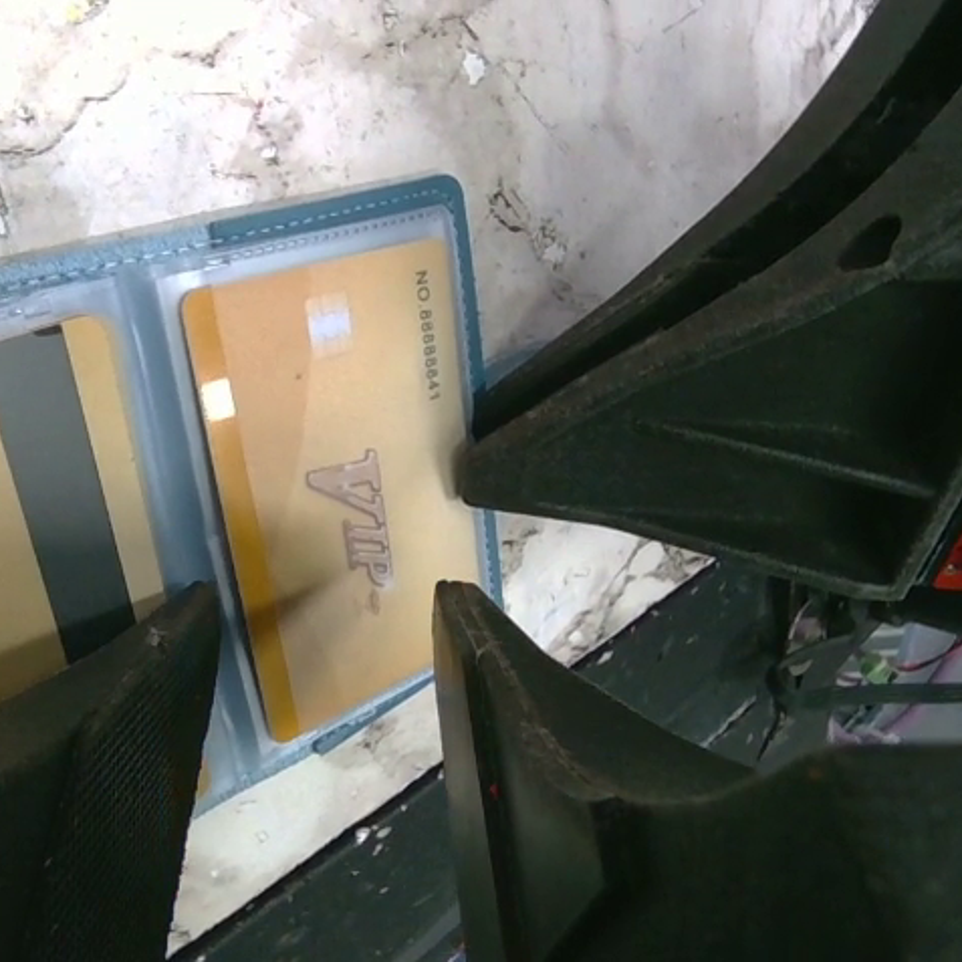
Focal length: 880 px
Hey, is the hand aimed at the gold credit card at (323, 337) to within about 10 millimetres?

Nope.

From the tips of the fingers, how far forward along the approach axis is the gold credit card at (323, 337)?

About 4.0 centimetres.

